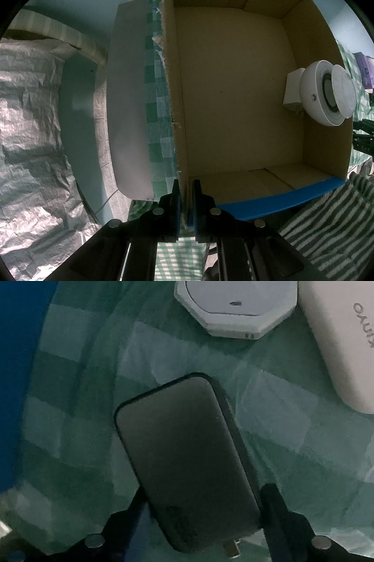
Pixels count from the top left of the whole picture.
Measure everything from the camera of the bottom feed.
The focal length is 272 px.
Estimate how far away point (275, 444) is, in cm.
12.8
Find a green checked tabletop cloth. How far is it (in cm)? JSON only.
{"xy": [373, 489], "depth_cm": 12.4}
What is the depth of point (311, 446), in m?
0.12
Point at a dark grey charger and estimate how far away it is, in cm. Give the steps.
Location: (185, 458)
Endpoints: (159, 387), (223, 542)
Size in the image = sqrt((223 - 159)^2 + (542 - 387)^2) = 168 px
Actual size ≈ 6.6 cm
Depth = focal length * actual size / size in the image = 272 * 6.6 / 168 = 10.7 cm
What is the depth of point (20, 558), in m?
0.06
